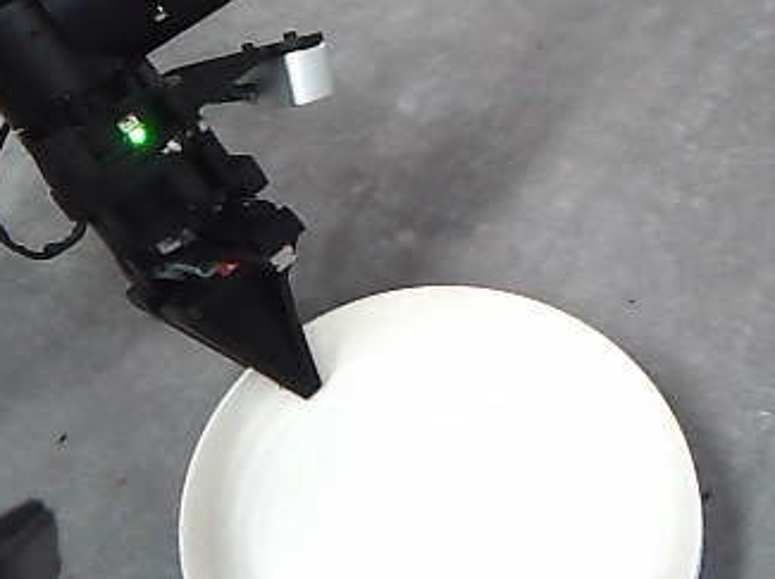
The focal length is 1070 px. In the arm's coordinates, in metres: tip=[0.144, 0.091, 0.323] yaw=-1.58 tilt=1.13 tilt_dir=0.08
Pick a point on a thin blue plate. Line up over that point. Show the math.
Thin blue plate: at (444, 530)
Spot straight below the gripper: below the picture
Error right in the picture: about -0.055 m
Error up in the picture: about 0.167 m
Picture right, in the arm's axes = (cos(yaw), sin(yaw)) = (cos(-1.58), sin(-1.58)) = (-0.009, -1.000)
Picture up, in the arm's axes = (-sin(yaw), cos(yaw)) = (1.000, -0.009)
Move = error right * picture right + error up * picture up = -0.055 * (-0.009, -1.000) + 0.167 * (1.000, -0.009) = (0.167, 0.053) m
Target = tip + move = (0.144, 0.091) + (0.167, 0.053) = (0.311, 0.144) m
Distance to move = sqrt(0.167^2 + 0.053^2) = 0.175 m
Already lined up (within 0.02 m)? 0.175 >= 0.02, so no
